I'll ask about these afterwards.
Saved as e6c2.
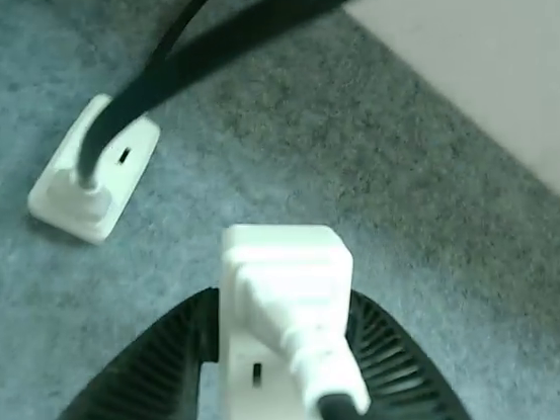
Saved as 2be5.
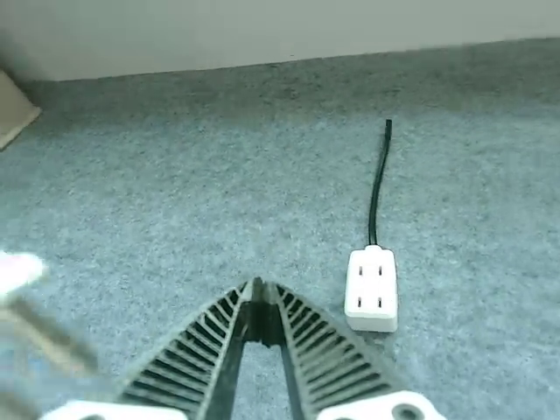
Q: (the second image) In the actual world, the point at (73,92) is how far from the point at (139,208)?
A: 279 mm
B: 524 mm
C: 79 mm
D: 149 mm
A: A
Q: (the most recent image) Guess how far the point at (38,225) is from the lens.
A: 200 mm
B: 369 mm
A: B
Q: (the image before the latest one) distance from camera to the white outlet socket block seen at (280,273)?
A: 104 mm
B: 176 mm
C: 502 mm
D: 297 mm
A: A
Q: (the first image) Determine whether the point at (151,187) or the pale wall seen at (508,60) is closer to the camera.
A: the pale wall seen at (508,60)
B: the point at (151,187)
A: B
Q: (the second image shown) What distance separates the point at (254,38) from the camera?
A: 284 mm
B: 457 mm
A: B
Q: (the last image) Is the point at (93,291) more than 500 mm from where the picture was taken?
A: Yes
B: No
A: B
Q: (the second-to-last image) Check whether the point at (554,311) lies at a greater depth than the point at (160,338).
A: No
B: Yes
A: B
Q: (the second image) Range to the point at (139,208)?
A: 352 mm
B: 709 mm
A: A
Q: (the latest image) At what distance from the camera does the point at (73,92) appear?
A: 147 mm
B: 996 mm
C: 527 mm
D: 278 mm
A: C
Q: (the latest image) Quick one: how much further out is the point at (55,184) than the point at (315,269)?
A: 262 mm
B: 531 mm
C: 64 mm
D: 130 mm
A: D
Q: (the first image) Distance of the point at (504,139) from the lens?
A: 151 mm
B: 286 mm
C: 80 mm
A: B
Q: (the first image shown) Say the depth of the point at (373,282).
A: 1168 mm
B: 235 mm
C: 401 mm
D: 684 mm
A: B
